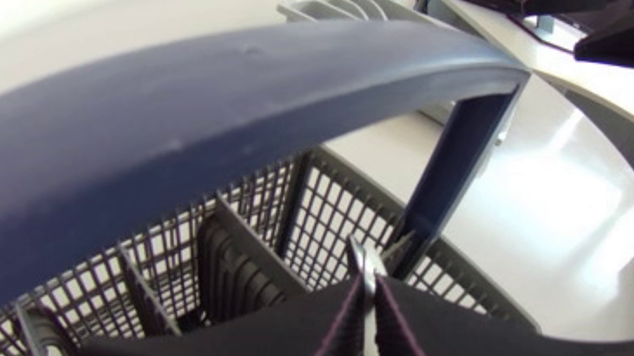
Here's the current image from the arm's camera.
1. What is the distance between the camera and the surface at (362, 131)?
about 0.434 m
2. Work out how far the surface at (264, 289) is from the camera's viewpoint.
about 0.163 m
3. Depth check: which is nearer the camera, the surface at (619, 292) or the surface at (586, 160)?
the surface at (619, 292)
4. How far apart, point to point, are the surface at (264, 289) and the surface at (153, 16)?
about 0.538 m
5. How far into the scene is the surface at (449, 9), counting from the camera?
about 1.188 m
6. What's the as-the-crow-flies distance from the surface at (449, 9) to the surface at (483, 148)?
about 1.257 m
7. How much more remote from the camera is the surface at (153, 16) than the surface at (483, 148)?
about 0.417 m
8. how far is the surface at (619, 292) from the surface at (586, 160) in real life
about 0.291 m
